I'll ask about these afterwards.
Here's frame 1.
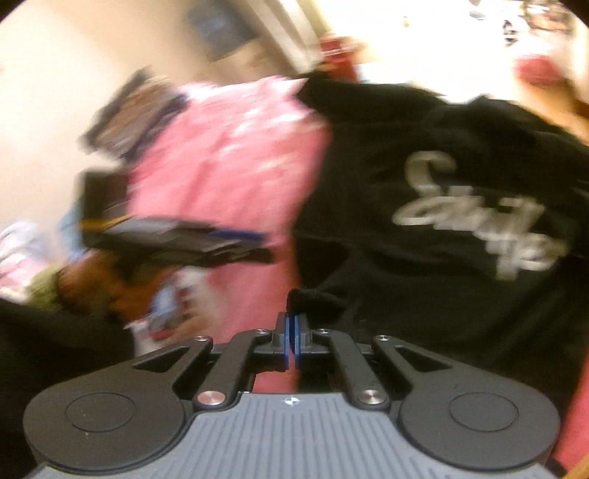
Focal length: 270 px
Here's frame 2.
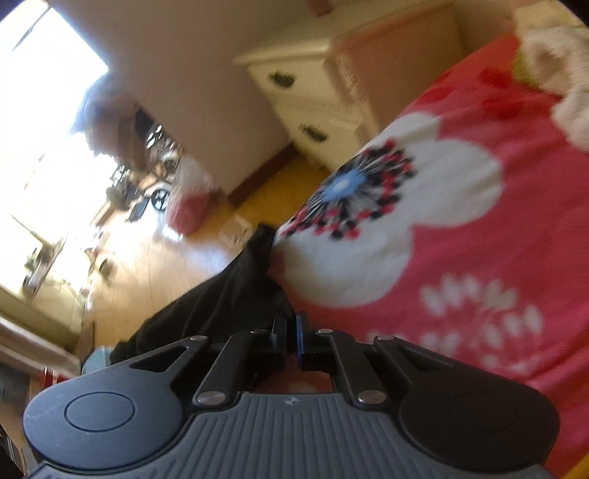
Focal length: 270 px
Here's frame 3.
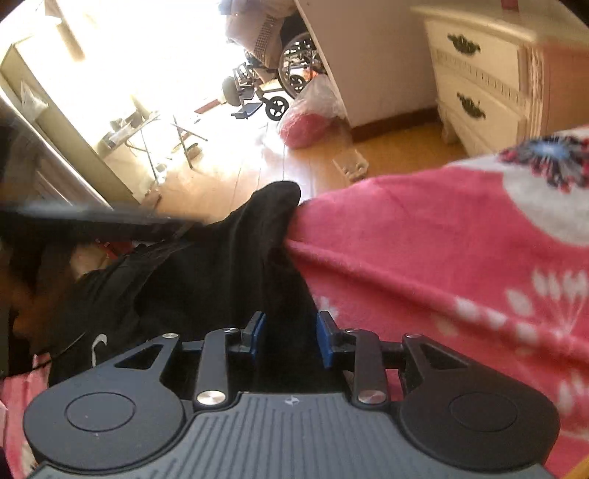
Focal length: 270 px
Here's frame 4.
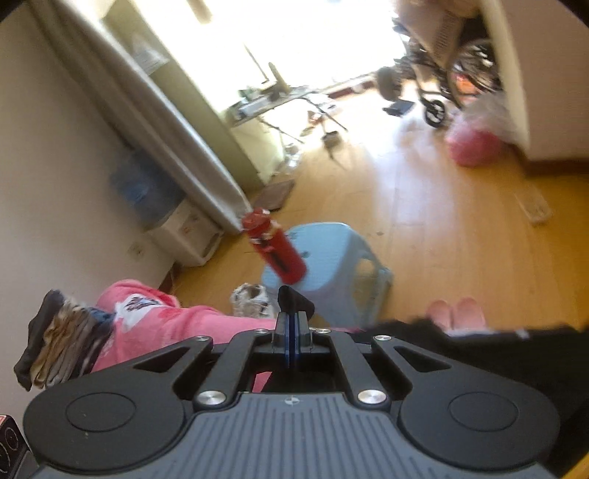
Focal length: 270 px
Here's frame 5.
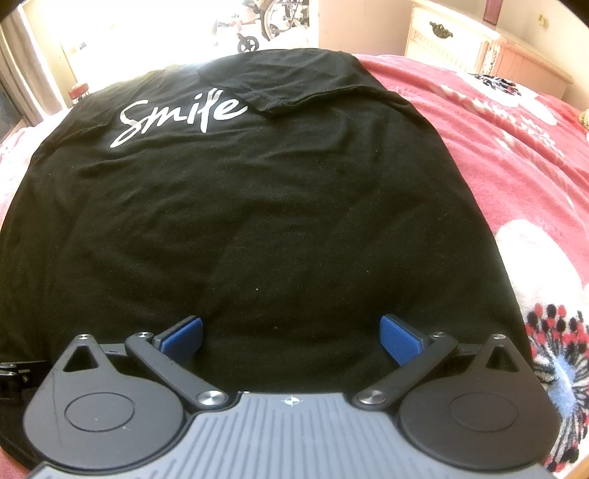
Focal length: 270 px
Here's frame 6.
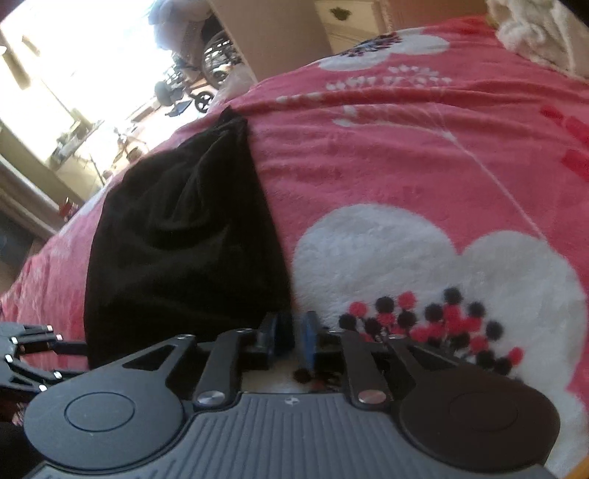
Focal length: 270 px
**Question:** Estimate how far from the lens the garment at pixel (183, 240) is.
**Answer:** 8.6 inches

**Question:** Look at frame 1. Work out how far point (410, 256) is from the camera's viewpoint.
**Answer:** 8.7 inches

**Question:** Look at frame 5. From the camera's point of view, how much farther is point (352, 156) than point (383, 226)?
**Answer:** 1.1 inches

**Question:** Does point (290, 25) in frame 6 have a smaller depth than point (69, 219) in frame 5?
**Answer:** no

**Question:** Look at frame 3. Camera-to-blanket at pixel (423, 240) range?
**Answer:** 6.9 inches

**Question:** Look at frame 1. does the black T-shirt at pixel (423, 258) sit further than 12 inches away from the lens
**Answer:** no

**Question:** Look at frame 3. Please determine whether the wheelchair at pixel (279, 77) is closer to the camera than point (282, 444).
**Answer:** no

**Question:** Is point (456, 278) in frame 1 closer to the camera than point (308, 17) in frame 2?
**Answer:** yes

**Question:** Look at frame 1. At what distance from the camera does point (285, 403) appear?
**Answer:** 2.2 inches

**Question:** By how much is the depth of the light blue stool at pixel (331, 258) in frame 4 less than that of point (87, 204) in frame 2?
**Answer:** 60.3 inches

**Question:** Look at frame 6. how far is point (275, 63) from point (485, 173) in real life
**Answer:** 49.6 inches

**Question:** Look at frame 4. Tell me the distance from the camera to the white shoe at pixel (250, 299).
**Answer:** 41.1 inches

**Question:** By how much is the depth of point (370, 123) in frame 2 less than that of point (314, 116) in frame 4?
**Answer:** 69.7 inches

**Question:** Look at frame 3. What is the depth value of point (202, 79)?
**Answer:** 87.6 inches

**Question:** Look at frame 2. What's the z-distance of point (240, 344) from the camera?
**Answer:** 3.4 inches

